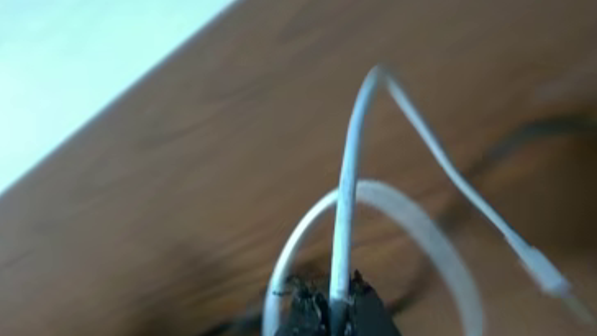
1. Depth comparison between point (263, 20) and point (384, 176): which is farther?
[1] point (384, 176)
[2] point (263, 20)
[2]
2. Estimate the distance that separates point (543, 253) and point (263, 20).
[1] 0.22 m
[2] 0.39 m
[2]
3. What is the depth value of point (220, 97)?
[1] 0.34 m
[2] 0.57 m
[2]
